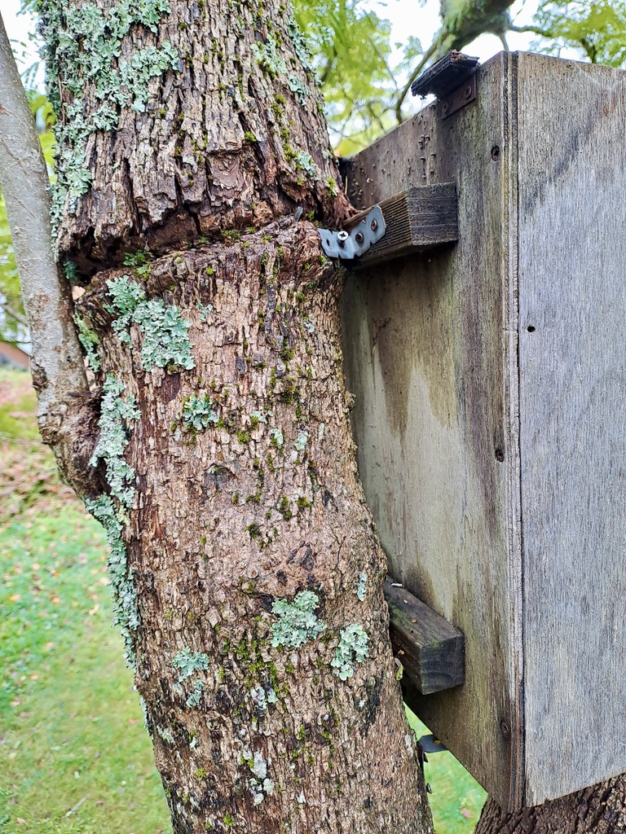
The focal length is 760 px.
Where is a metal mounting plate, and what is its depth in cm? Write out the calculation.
Position in the image: (354, 237)
Edges: (324, 252), (384, 221)
Span in pixels = √((384 - 324)² + (252 - 221)²) = 68 px
Physical span ≈ 4.2 cm
Depth = focal length · physical span / span in pixels = 760 · 4.2 / 68 = 46.9 cm
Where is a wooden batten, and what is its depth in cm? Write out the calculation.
Position in the image: (424, 642)
Edges: (387, 577), (451, 688)
Span in pixels = √((451 - 387)² + (688 - 577)²) = 128 px
Physical span ≈ 8.0 cm
Depth = focal length · physical span / span in pixels = 760 · 8.0 / 128 = 47.5 cm
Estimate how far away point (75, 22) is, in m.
0.46
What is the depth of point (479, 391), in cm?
44.3
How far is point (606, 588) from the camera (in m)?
0.45
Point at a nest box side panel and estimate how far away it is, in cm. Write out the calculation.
Position in the image: (447, 416)
Edges: (429, 107), (500, 801)
Span in pixels = √((500 - 429)² + (801 - 107)²) = 698 px
Physical span ≈ 43.3 cm
Depth = focal length · physical span / span in pixels = 760 · 43.3 / 698 = 47.1 cm
